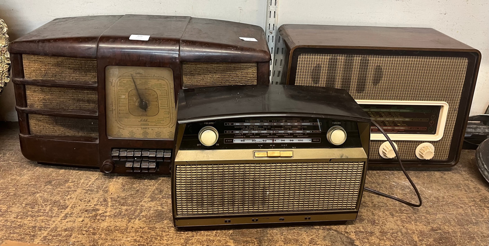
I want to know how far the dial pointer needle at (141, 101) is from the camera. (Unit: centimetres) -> 103.2 cm
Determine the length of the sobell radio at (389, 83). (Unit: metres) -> 0.446 m
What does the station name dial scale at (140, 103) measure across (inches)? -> 6.0 in
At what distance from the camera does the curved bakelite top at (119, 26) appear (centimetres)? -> 107.2 cm
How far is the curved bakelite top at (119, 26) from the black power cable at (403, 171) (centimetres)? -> 67.0 cm
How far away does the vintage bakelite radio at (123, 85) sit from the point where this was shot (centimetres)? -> 101.9 cm
